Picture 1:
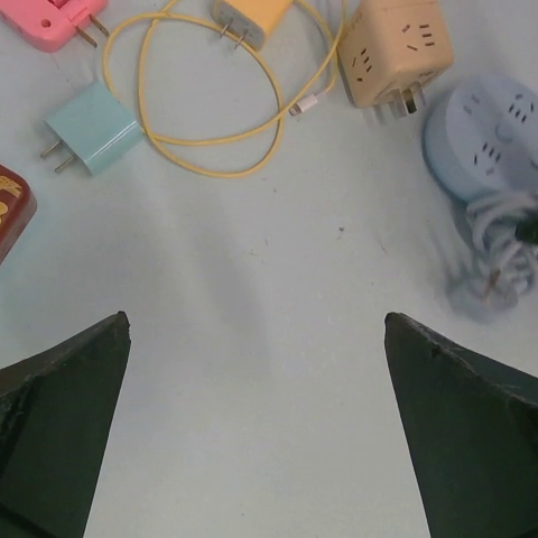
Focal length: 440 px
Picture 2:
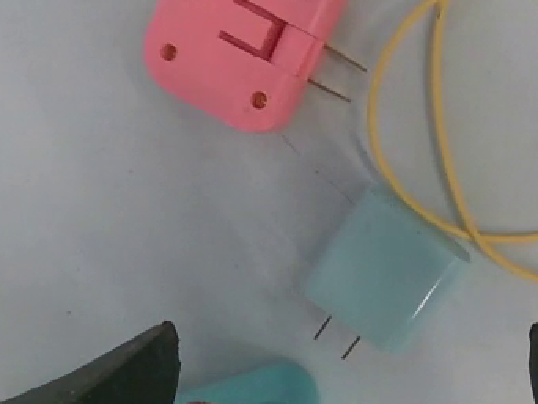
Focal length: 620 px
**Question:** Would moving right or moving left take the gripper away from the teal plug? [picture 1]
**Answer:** right

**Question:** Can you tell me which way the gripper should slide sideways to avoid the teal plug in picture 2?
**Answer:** left

